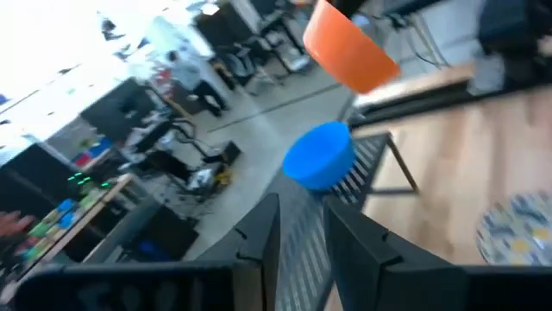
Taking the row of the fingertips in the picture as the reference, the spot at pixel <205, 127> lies above it.
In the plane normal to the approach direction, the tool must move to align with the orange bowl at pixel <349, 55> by 2 inches to the right and 2 inches up.
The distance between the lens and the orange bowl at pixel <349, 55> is 10 inches.
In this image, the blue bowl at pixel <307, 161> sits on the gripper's right.
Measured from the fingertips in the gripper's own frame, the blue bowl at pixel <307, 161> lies 1 inch to the right, 4 inches down and 13 inches forward.
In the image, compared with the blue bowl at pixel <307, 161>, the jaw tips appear lower.
